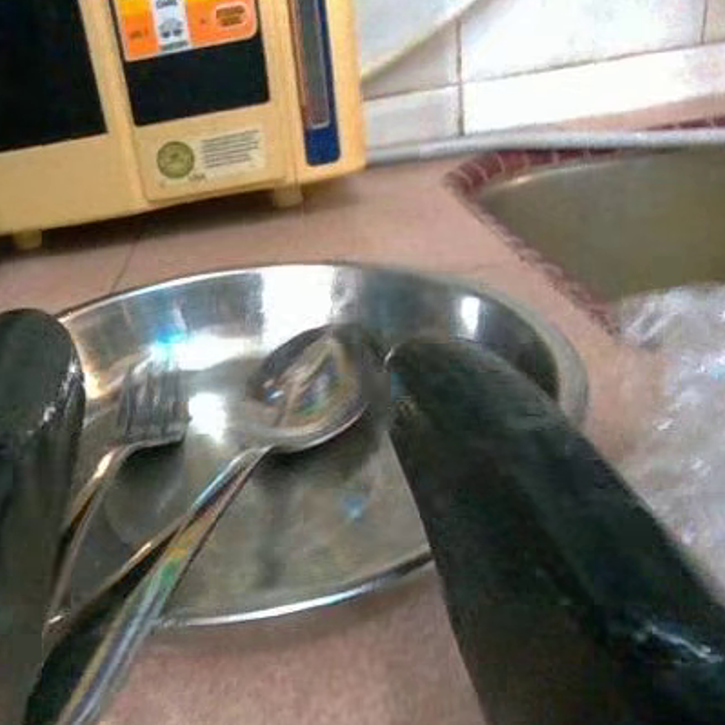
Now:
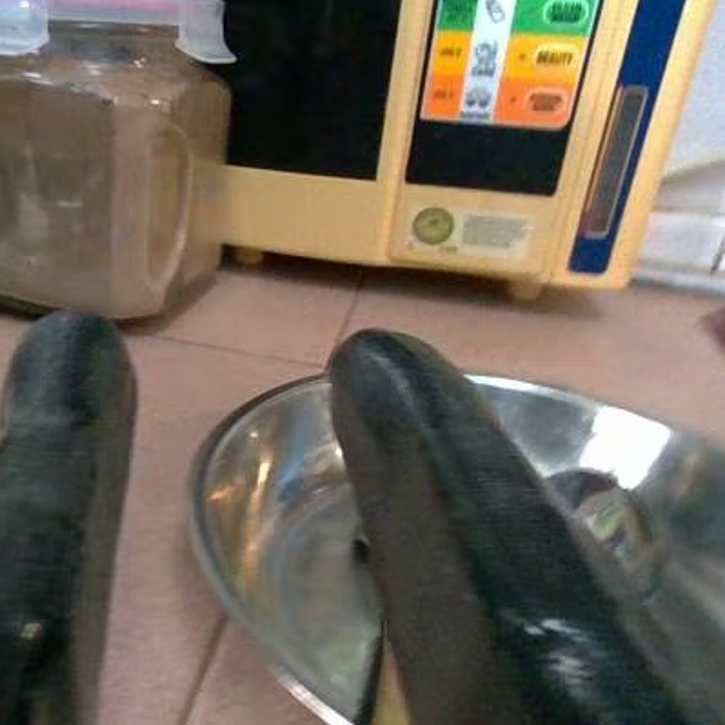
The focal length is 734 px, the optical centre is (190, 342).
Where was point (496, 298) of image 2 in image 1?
[262, 211]
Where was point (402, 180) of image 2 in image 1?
[132, 125]
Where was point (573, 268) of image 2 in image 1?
[312, 161]
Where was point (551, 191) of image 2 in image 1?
[266, 97]
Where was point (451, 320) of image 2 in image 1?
[221, 242]
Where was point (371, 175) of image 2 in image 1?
[102, 128]
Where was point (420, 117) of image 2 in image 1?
[126, 60]
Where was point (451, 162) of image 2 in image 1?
[169, 95]
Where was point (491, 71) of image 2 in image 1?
[173, 0]
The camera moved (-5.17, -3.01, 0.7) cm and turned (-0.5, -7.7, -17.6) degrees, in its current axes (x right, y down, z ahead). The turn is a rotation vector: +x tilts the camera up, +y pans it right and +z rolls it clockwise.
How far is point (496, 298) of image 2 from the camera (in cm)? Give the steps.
Match in image 1: (262, 211)
Lens distortion: small
Without the rotation = (262, 211) rotated by (0.5, 7.7, 17.6) degrees = (401, 245)
Shift in x = 401 - 496 = -95 px
Pixels from centre = 401 - 190 = 211 px
Depth = (focal length * move right - pixels from centre * move ahead) / shift = (734 * (-5.17) - 211 * 0.7) / (-95) = (-3794.78 - 147.7) / (-95) = -3942.48 / (-95) = 41.5 cm
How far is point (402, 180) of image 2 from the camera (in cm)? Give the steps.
Match in image 1: (132, 125)
Lens distortion: small
Without the rotation = (132, 125) rotated by (0.5, 7.7, 17.6) degrees = (299, 125)
Shift in x = 299 - 402 = -103 px
Pixels from centre = 299 - 190 = 109 px
Depth = (focal length * move right - pixels from centre * move ahead) / shift = (734 * (-5.17) - 109 * 0.7) / (-103) = (-3794.78 - 76.3) / (-103) = -3871.08 / (-103) = 37.6 cm
